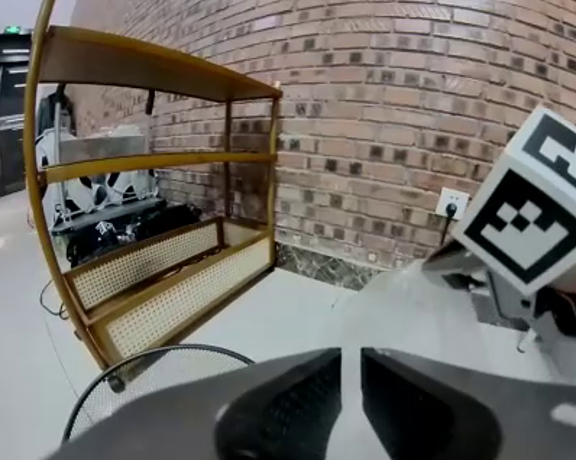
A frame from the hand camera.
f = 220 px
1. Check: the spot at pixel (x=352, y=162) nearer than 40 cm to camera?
no
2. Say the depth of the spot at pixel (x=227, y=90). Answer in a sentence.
Relative to the camera, the spot at pixel (x=227, y=90) sits at a depth of 64.5 cm.
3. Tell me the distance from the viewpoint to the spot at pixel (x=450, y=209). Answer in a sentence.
The camera is separated from the spot at pixel (x=450, y=209) by 53.0 cm.
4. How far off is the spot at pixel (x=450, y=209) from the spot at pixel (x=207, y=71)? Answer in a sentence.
In the real scene, the spot at pixel (x=207, y=71) and the spot at pixel (x=450, y=209) are separated by 74.6 cm, point to point.
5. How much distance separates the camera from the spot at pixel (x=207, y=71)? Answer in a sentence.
The estimated depth of the spot at pixel (x=207, y=71) from the camera is 47.2 cm.
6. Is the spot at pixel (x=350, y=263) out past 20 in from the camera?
yes
